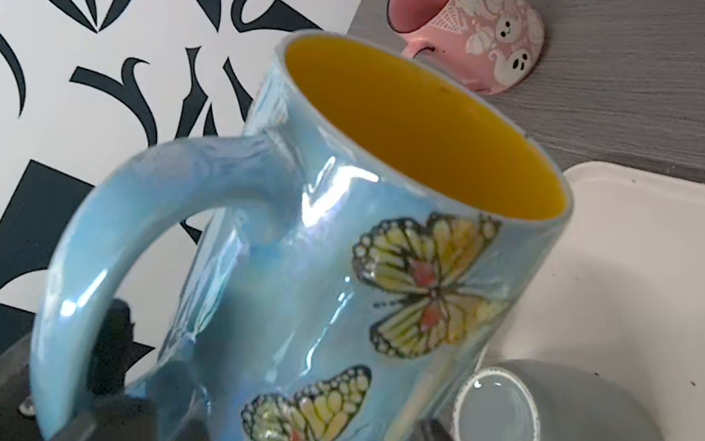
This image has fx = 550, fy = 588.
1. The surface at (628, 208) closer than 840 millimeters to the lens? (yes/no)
Yes.
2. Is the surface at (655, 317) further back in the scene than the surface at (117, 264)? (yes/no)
Yes.
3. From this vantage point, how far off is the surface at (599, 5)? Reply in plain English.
Around 456 millimeters.
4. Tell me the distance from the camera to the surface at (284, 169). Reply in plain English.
Roughly 104 millimeters.
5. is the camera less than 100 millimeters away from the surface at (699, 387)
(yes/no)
No.
